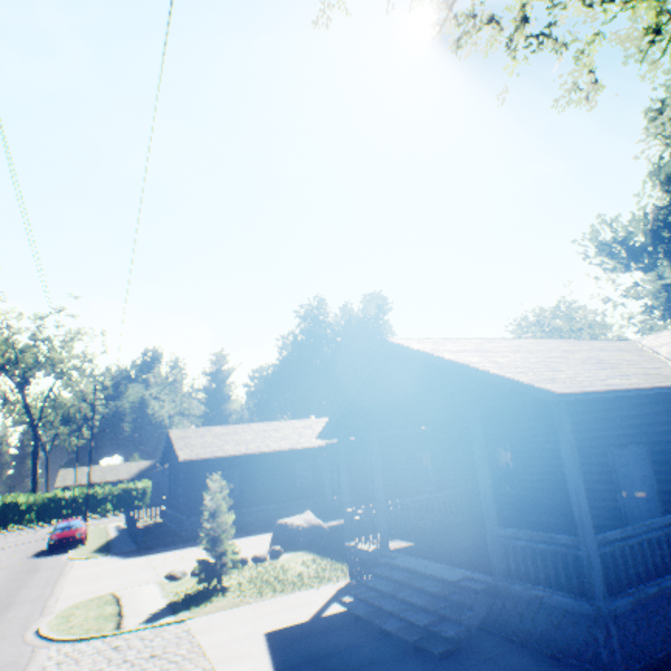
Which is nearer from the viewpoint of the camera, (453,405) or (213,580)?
(453,405)

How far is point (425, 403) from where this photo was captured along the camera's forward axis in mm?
12824

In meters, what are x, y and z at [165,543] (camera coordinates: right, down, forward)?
(-9.03, 11.18, 29.58)

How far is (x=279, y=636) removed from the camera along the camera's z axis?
495 inches

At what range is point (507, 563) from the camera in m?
12.0

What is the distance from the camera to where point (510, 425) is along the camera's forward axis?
16.9 m

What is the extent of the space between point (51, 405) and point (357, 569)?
72.6 meters

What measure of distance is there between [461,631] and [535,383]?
5163mm

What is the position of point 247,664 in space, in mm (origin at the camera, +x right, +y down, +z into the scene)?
(-1702, 6699, 11191)

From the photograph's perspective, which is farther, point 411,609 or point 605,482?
point 605,482

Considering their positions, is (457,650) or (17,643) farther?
(17,643)

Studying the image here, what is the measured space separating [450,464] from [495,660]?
10.8 meters

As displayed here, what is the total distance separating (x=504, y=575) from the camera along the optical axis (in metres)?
10.3

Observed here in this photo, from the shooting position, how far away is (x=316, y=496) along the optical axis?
119 feet

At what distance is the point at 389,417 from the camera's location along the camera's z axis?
14529mm

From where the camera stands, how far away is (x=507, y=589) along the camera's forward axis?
392 inches

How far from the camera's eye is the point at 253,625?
44.8 ft

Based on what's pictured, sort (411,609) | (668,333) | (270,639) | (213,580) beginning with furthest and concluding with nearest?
(213,580) > (668,333) > (270,639) > (411,609)

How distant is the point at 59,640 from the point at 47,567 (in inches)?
589

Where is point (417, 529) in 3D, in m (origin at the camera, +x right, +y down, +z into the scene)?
(3.06, 6.80, 18.12)

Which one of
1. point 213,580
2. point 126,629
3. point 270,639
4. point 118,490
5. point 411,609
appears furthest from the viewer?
point 118,490

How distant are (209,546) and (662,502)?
14266mm

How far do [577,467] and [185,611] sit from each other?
12.3m
